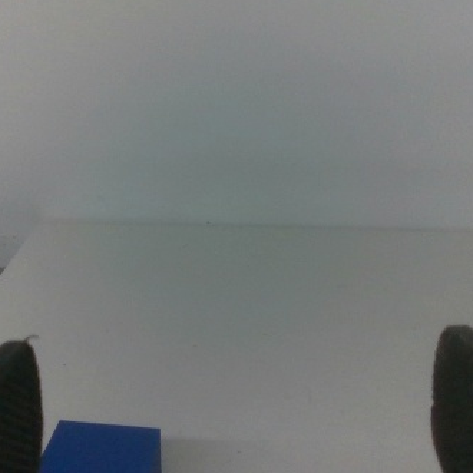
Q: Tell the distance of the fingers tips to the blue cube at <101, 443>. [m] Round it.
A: It's 0.21m.
